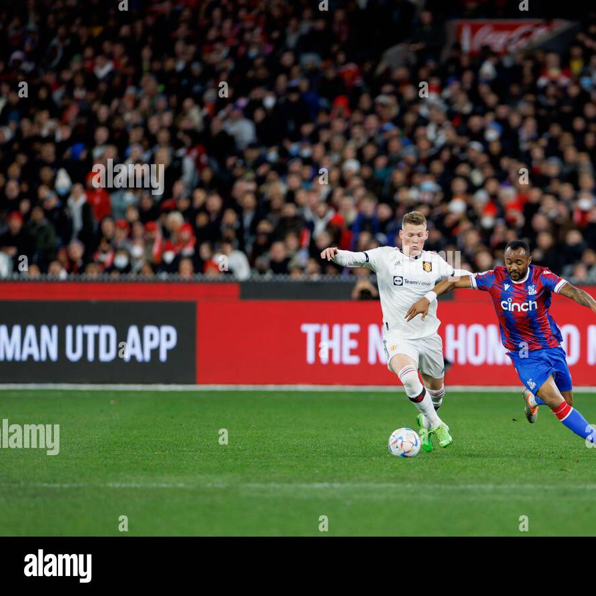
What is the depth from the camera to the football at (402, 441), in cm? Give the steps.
Opposite edges: (387, 442), (421, 442)
Real size parallel to the image plane ≈ 28.0 cm
Size in pixels = 421 − 387 = 34 px
Focal length ≈ 1200 px
Depth = focal length × real size / size in pixels = 1200 × 28.0 / 34 = 988.2 cm
